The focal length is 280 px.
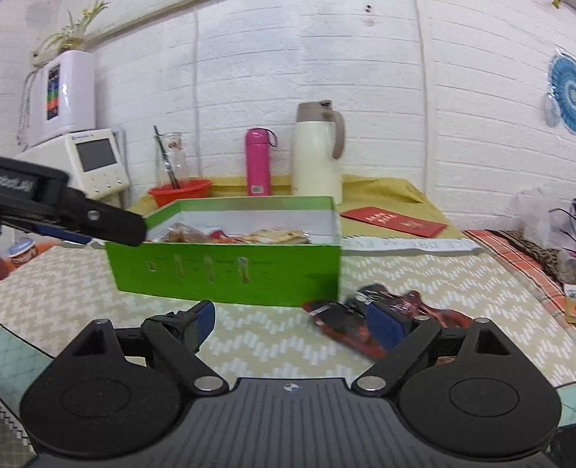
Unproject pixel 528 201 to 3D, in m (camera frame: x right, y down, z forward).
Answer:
(0.779, -0.107, 0.644)

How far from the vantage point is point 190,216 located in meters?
0.48

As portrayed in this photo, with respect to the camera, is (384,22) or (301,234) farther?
(384,22)

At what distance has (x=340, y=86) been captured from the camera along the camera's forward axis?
0.67m

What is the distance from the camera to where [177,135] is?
0.65 metres

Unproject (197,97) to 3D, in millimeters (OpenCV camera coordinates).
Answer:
(-273, -407, 729)

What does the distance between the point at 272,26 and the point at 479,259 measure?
76.8 centimetres

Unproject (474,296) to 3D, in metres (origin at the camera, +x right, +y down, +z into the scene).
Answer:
(0.207, 0.069, 0.253)

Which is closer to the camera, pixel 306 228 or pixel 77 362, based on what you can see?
pixel 77 362

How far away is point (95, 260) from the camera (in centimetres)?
40.0

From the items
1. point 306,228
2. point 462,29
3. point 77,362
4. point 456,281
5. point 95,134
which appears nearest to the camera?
point 77,362

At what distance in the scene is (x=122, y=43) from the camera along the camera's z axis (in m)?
0.68

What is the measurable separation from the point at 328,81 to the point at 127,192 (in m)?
0.75

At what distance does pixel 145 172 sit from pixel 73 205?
2.795 ft

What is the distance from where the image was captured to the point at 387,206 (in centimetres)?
65.2

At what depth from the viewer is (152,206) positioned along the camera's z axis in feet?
2.42

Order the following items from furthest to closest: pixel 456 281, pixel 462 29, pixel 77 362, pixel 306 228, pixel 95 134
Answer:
1. pixel 95 134
2. pixel 462 29
3. pixel 306 228
4. pixel 456 281
5. pixel 77 362

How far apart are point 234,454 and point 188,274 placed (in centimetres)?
26.2

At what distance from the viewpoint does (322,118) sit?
23.94 inches

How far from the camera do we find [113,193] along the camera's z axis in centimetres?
75.9

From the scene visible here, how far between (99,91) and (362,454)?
1.15 m

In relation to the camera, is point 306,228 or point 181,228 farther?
point 306,228

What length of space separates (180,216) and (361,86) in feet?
1.88
